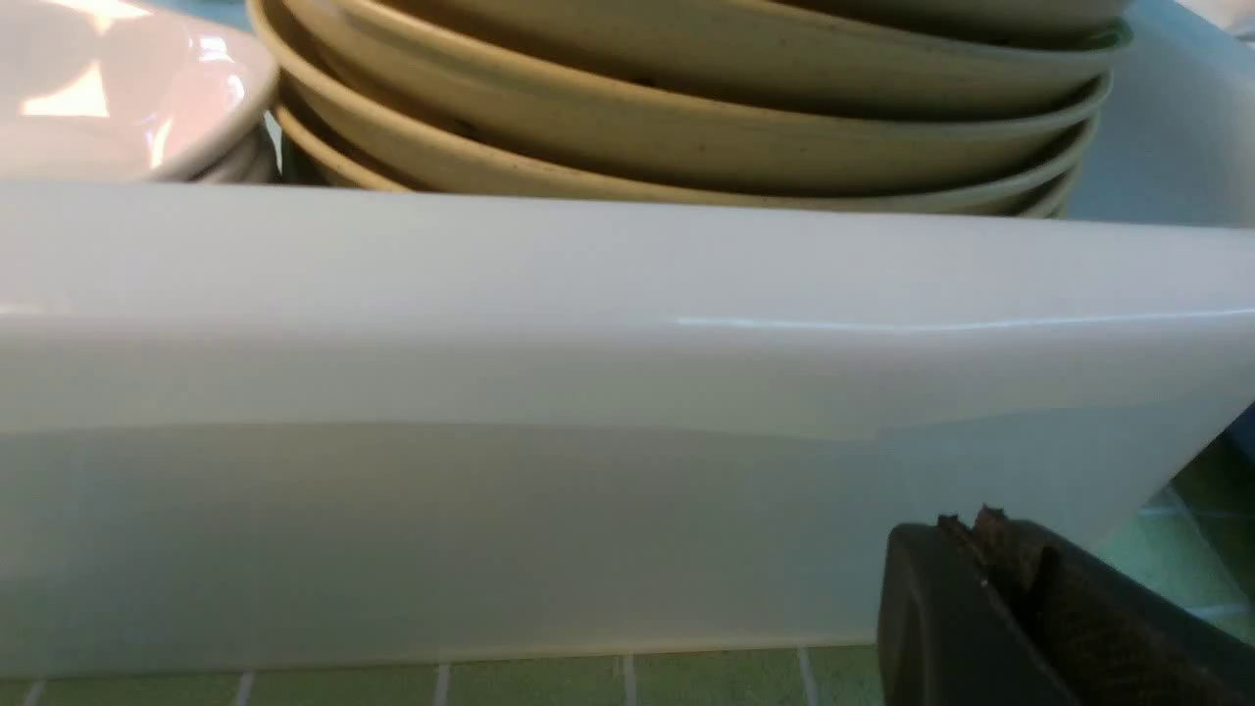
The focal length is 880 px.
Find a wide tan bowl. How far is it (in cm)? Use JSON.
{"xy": [756, 52], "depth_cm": 17.2}
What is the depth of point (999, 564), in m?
0.102
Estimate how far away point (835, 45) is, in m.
0.171
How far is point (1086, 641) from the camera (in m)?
0.089
